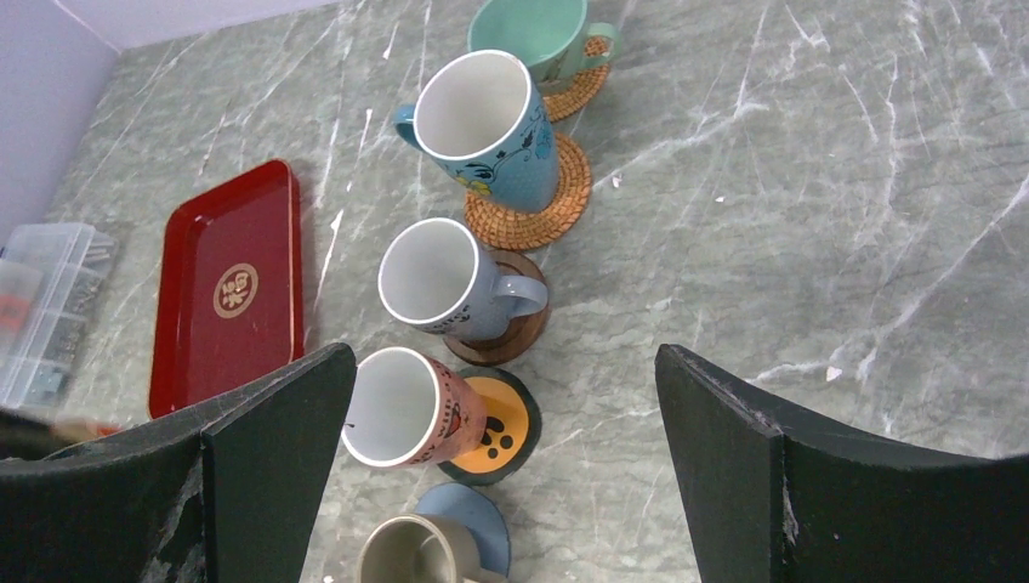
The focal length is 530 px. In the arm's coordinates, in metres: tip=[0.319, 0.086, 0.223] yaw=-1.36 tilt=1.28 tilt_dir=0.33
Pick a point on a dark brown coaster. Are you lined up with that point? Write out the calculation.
Dark brown coaster: at (490, 462)
Where the gripper would land if lowered straight down: (639, 439)
Error right in the picture ≈ -0.102 m
Error up in the picture ≈ -0.011 m
Picture right, in the arm's axes = (cos(yaw), sin(yaw)) = (cos(-1.36), sin(-1.36)) = (0.209, -0.978)
Picture up, in the arm's axes = (-sin(yaw), cos(yaw)) = (0.978, 0.209)
Move = error right * picture right + error up * picture up = -0.102 * (0.209, -0.978) + (-0.011) * (0.978, 0.209) = (-0.032, 0.097) m
Target = tip + move = (0.319, 0.086) + (-0.032, 0.097) = (0.287, 0.183) m
Distance to move = sqrt((-0.032)^2 + 0.097^2) = 0.102 m
Lined up (within 0.02 m)? 0.102 >= 0.02, so no
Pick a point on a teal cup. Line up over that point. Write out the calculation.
Teal cup: at (538, 29)
Where the gripper would land if lowered straight down: (639, 439)
Error right in the picture ≈ -0.046 m
Error up in the picture ≈ 0.316 m
Picture right, in the arm's axes = (cos(yaw), sin(yaw)) = (cos(-1.36), sin(-1.36)) = (0.209, -0.978)
Picture up, in the arm's axes = (-sin(yaw), cos(yaw)) = (0.978, 0.209)
Move = error right * picture right + error up * picture up = -0.046 * (0.209, -0.978) + 0.316 * (0.978, 0.209) = (0.299, 0.111) m
Target = tip + move = (0.319, 0.086) + (0.299, 0.111) = (0.618, 0.197) m
Distance to move = sqrt(0.299^2 + 0.111^2) = 0.319 m
Lined up already (within 0.02 m)? 0.319 >= 0.02, so no
